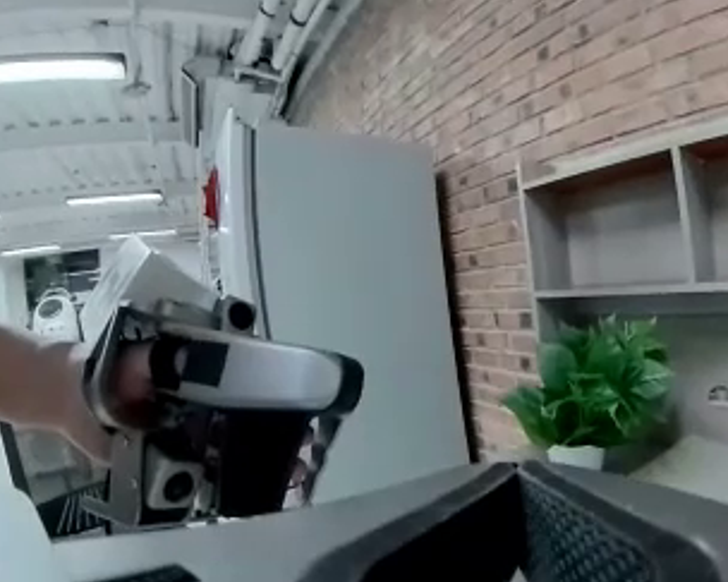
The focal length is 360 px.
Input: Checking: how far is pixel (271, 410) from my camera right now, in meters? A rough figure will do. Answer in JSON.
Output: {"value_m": 0.17}
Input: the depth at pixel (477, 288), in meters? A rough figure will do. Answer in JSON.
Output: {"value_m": 1.02}
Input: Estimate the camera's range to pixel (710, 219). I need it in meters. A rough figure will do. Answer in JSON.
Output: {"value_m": 0.39}
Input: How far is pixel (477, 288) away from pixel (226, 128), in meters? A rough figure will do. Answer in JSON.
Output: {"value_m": 0.77}
